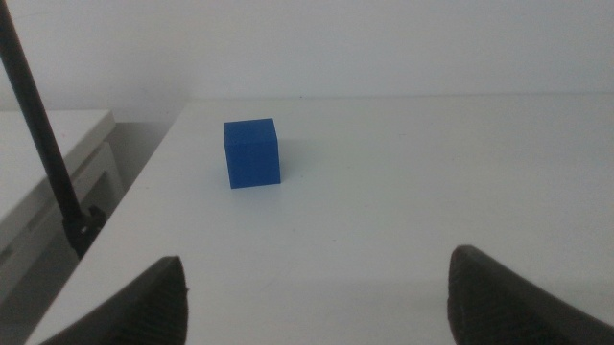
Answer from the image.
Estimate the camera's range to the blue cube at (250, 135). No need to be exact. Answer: 438mm
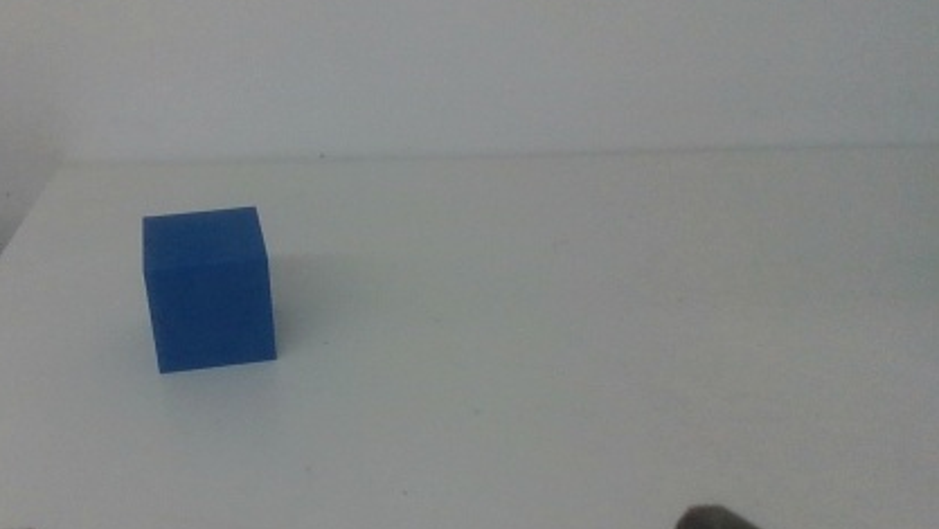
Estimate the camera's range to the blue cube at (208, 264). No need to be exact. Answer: 422mm
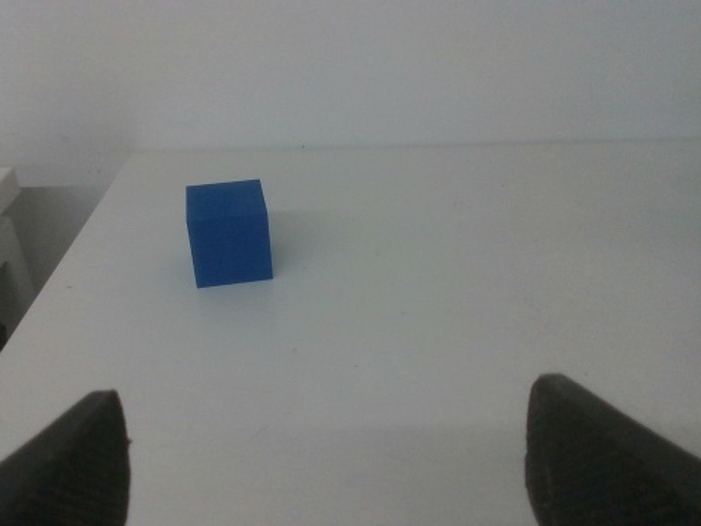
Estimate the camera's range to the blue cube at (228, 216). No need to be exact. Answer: 420mm
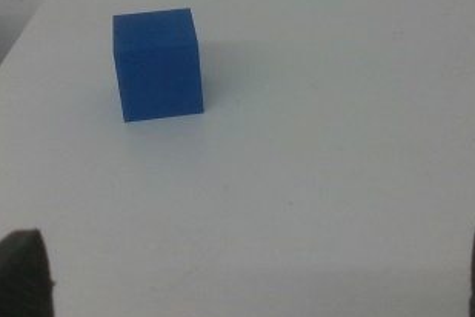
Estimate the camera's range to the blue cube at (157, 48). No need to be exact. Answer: 421mm
